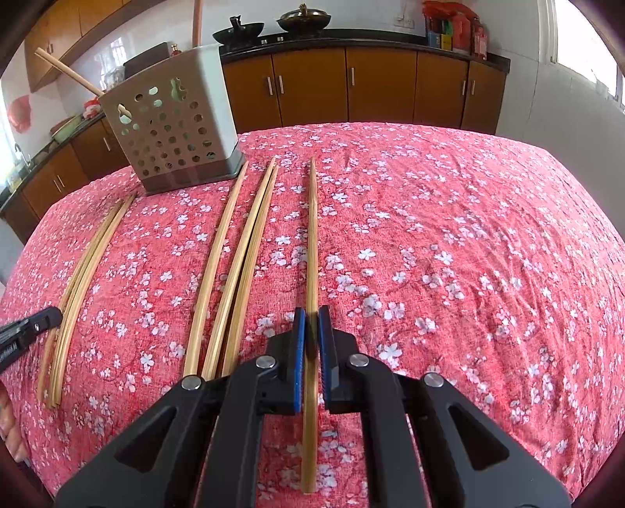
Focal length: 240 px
Depth of the single chopstick @ (x=312, y=233) from the viewer (centimeters)?
The depth of the single chopstick @ (x=312, y=233) is 16.8 centimeters.
Depth of the surface at (x=337, y=331) from the viewer (centimeters)?
The depth of the surface at (x=337, y=331) is 9.7 centimeters.
Depth of the surface at (x=415, y=346) from the viewer (centimeters)?
The depth of the surface at (x=415, y=346) is 11.3 centimeters.
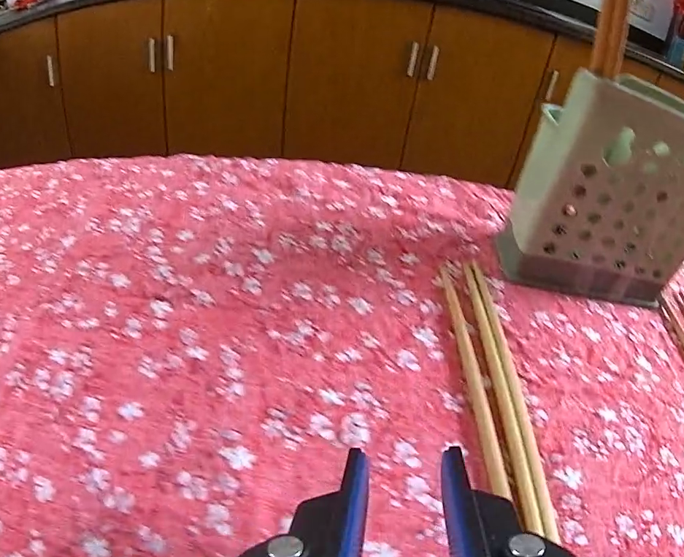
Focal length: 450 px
Depth of the surface at (x=74, y=128) from the viewer (centimeters)?
The depth of the surface at (x=74, y=128) is 124.9 centimeters.
Depth of the red floral cloth @ (x=115, y=351) from the viewer (centimeters)?
The depth of the red floral cloth @ (x=115, y=351) is 20.3 centimeters.
Depth of the surface at (x=210, y=183) from the viewer (centimeters)?
The depth of the surface at (x=210, y=183) is 33.0 centimeters.
